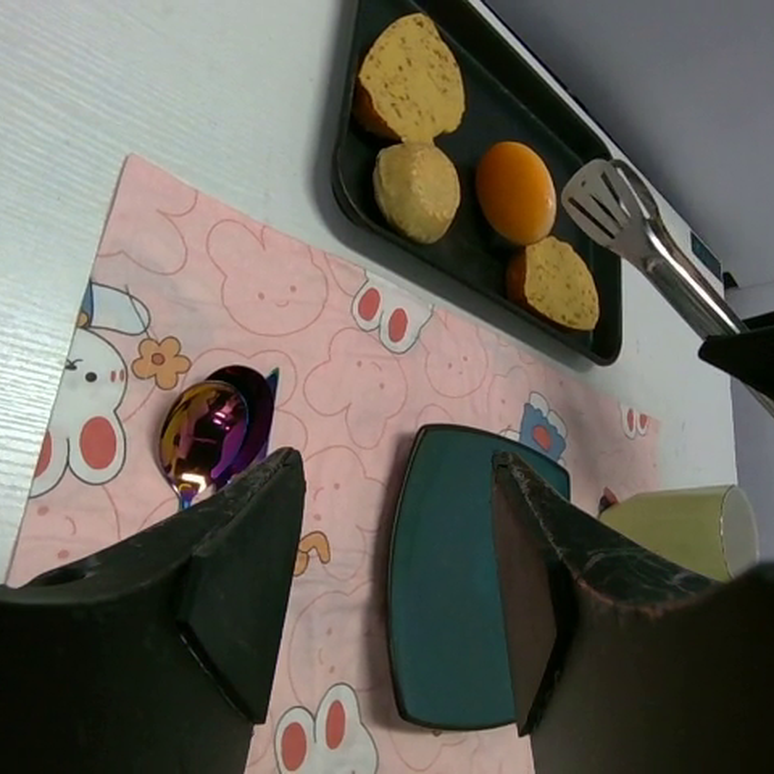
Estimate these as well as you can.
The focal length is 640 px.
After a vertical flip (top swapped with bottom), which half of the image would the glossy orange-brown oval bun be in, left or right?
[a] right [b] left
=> [a]
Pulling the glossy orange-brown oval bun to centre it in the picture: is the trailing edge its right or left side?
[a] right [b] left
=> [a]
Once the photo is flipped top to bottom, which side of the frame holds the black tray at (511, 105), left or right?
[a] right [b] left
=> [a]
